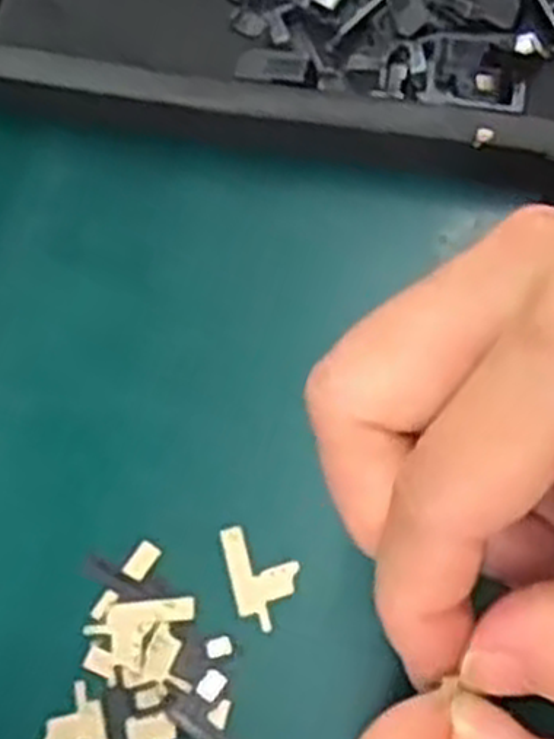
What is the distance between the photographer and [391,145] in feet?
0.98

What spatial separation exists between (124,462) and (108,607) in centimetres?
3.7

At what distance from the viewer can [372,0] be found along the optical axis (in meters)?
0.31

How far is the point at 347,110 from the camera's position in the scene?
0.989ft

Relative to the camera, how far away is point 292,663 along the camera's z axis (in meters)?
0.28

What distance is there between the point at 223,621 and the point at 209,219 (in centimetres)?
10.9

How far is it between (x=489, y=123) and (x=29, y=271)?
0.454ft

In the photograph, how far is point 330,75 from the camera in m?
0.31

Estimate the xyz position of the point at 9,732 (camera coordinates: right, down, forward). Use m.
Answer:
(-0.063, 0.086, 0.290)

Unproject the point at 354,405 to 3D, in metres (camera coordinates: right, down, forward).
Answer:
(0.013, 0.006, 0.191)

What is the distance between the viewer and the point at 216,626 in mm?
289

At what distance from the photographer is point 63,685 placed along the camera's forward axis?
29.1 cm

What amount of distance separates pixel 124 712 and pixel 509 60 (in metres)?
0.20

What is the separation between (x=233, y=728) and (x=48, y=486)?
0.261 feet

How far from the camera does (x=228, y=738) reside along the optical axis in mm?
281

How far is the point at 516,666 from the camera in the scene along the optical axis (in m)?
0.18

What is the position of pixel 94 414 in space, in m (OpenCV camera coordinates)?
(-0.049, 0.011, 0.314)

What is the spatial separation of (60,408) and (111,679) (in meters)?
0.07
